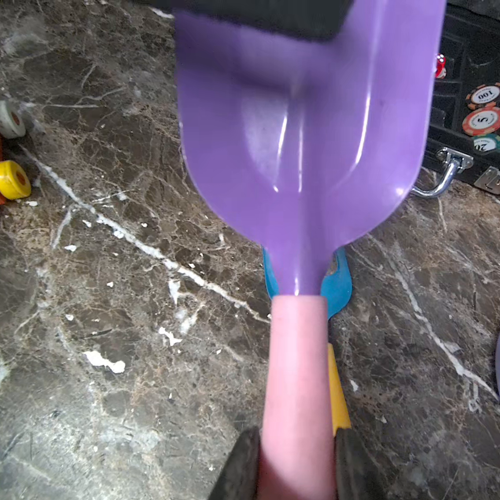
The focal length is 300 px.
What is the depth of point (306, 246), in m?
0.09
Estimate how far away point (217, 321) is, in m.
0.23
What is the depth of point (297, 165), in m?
0.09
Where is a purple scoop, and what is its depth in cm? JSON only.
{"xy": [304, 120], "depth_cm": 9.1}
